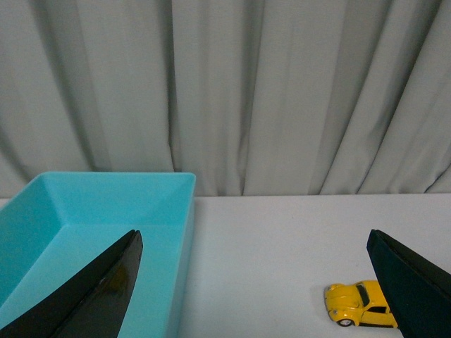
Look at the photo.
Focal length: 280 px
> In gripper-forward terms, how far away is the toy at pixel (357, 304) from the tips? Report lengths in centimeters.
12.3 cm
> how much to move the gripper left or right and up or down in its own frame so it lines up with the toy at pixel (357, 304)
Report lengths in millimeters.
142 mm to the right, 220 mm down
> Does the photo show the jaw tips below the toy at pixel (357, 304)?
no
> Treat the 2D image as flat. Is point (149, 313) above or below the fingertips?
below
